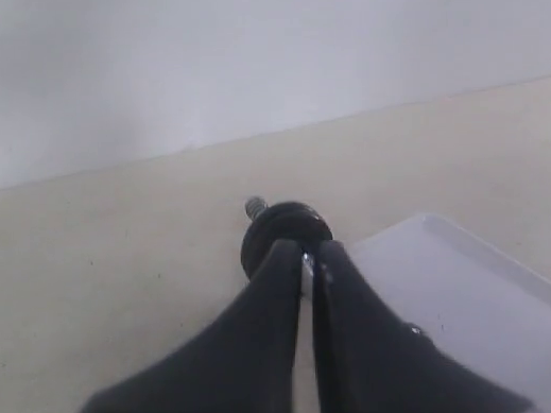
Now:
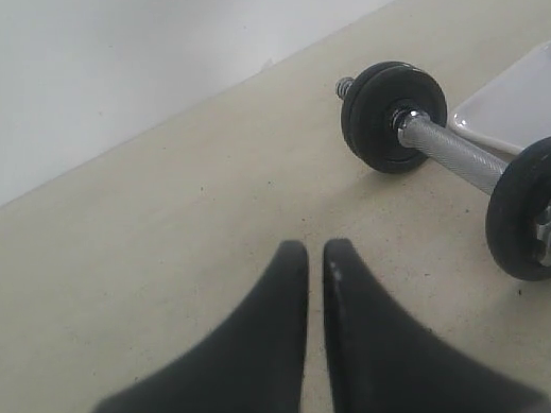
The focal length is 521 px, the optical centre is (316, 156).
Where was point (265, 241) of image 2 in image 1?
[141, 337]
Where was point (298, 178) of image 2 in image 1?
[188, 279]
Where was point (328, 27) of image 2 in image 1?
[254, 131]
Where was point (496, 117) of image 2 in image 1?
[370, 269]
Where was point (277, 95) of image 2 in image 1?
[190, 183]
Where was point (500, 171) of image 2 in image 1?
hidden
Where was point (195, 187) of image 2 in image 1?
[86, 260]
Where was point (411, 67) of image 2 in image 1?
[313, 214]
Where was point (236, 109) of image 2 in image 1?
[146, 187]
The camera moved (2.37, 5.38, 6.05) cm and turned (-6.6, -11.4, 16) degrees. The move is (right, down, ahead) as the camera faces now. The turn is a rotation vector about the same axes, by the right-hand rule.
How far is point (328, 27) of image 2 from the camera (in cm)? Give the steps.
Match in image 1: (254, 131)
Lens distortion: small
Corrected for the turn = (254, 131) rotated by (6.6, 11.4, -16) degrees = (344, 75)
Disparity in y = 75 - 27 = 48 px
Pixels from centre = 75 - 156 = -81 px
Depth = (focal length × move down - pixels from centre × move ahead) / disparity = (521 × 5.38 - (-81) × 6.05) / 48 = (2802.98 - (-490.05)) / 48 = 3293.03 / 48 = 68.6 cm
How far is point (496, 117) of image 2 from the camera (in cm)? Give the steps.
Match in image 1: (370, 269)
Lens distortion: small
Corrected for the turn = (370, 269) rotated by (6.6, 11.4, -16) degrees = (497, 177)
Disparity in y = 177 - 117 = 60 px
Pixels from centre = 177 - 156 = 21 px
Depth = (focal length × move down - pixels from centre × move ahead) / disparity = (521 × 5.38 - 21 × 6.05) / 60 = (2802.98 - 127.05) / 60 = 2675.93 / 60 = 44.6 cm
